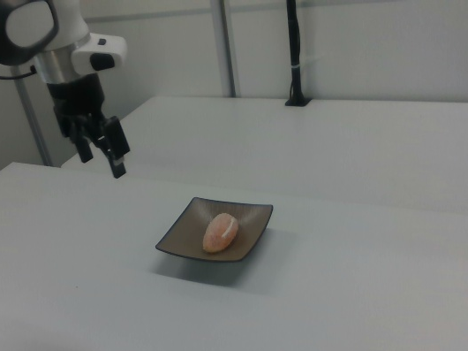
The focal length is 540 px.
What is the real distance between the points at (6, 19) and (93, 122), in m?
0.208
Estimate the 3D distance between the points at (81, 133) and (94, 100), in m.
0.079
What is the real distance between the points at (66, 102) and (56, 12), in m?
0.127
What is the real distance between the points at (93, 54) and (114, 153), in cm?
14.5
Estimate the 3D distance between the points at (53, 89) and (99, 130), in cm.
8.8
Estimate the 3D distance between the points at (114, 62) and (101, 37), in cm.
5.3
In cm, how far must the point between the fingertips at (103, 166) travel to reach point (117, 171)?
5.1
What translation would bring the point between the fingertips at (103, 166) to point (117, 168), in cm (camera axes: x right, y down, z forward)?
2.8, 0.7, -4.8
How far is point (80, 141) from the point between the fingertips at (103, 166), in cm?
5.8
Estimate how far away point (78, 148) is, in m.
0.885
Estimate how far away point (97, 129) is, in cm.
80.0
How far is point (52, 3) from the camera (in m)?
0.674
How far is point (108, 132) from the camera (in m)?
0.777
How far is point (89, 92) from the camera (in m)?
0.771
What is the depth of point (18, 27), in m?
0.632
